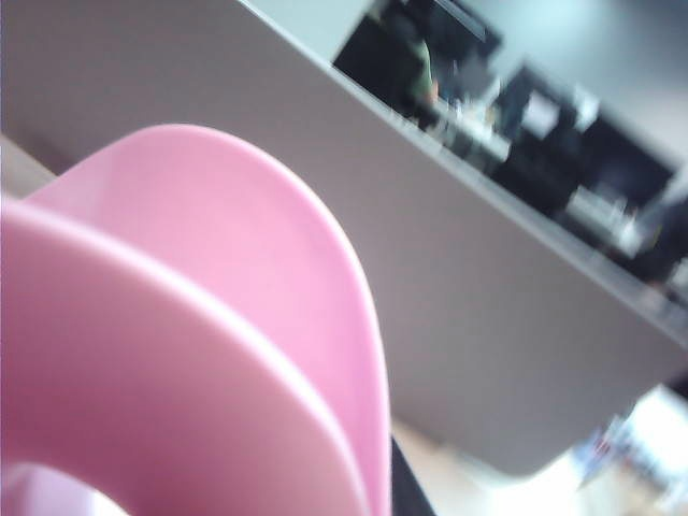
Quick one: depth of the surface at 555,289? (Unit: cm) -> 52cm
What distance is the surface at 631,61 from the camera at? (Unit: cm) -> 385cm
Along the viewing direction, how far away is the surface at 442,420? (Unit: cm) -> 66cm
What depth would a depth sensor at the camera report for the surface at 501,166? (Unit: cm) -> 298cm
Which of the surface at 416,90 and the surface at 326,177 is at the greater distance from the camera? -> the surface at 416,90
How far is the surface at 352,91 from where the picture was taken? (Unit: cm) -> 48cm
Tell me how far it is between the surface at 352,91 and the surface at 631,61. (Unit: cm) -> 426cm
